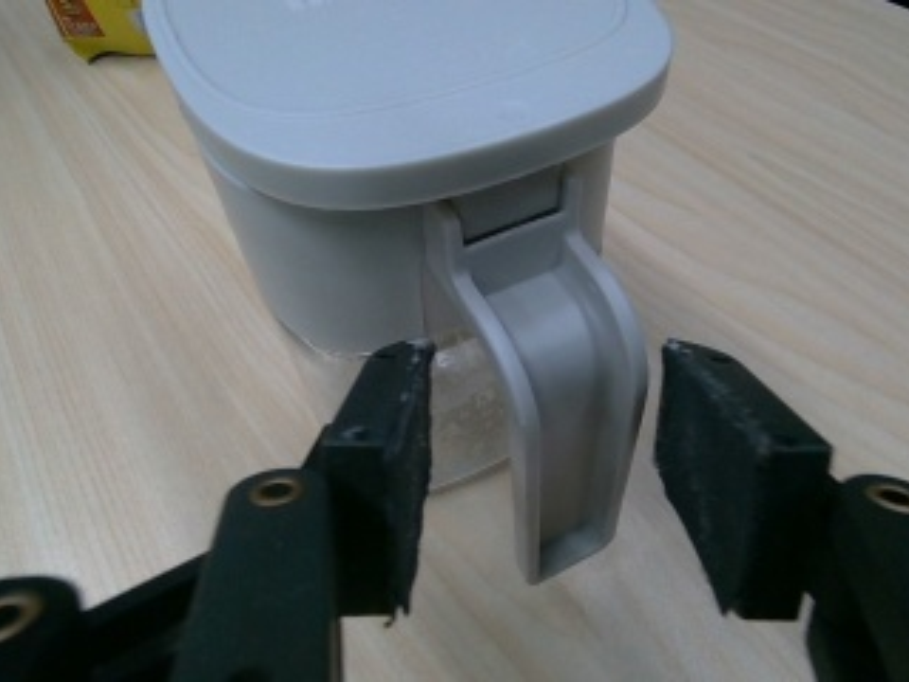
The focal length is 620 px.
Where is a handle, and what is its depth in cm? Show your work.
Pixel: (529, 285)
Edges: (504, 387), (642, 344)
Apparent size = √((642 - 504)² + (387 - 344)²) = 145 px
True size ≈ 2.1 cm
Depth = focal length · true size / apparent size = 620 · 2.1 / 145 = 9.0 cm
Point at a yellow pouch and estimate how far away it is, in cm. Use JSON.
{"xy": [98, 35], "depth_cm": 30.1}
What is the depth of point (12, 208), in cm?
24.3
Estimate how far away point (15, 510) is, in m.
0.166
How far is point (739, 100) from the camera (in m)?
0.285
